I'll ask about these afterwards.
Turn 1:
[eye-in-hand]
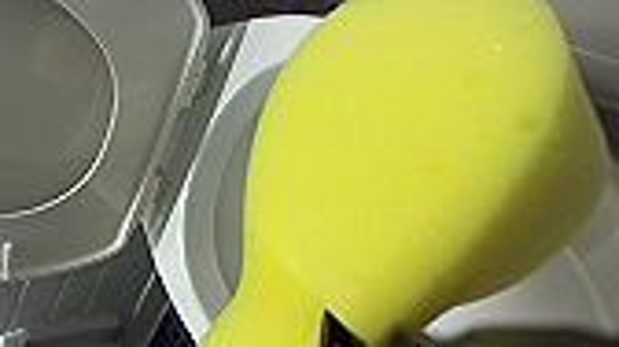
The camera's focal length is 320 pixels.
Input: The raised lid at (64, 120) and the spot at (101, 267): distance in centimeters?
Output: 67.2
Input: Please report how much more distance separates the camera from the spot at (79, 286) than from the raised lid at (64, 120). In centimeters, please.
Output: 51.0
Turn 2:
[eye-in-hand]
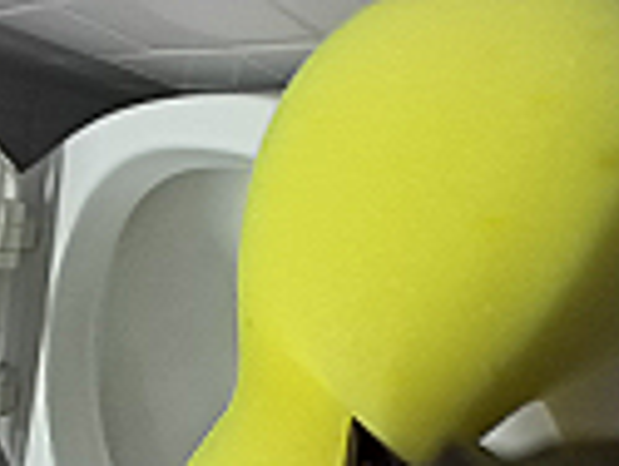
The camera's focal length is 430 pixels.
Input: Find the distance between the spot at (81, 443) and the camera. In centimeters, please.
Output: 38.5
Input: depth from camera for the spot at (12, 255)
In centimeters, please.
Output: 37.2
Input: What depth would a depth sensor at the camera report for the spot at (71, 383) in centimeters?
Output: 39.7
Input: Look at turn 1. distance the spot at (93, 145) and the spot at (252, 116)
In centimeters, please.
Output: 17.3
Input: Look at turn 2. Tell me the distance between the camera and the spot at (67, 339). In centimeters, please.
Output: 39.6
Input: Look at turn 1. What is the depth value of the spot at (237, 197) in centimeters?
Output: 45.1
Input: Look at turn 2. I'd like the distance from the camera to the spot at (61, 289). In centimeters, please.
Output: 38.6
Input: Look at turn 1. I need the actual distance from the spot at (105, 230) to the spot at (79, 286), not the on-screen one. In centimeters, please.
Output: 61.9
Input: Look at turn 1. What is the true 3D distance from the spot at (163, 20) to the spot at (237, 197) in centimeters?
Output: 23.5
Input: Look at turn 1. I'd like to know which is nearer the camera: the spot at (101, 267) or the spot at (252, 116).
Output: spot at (252, 116)
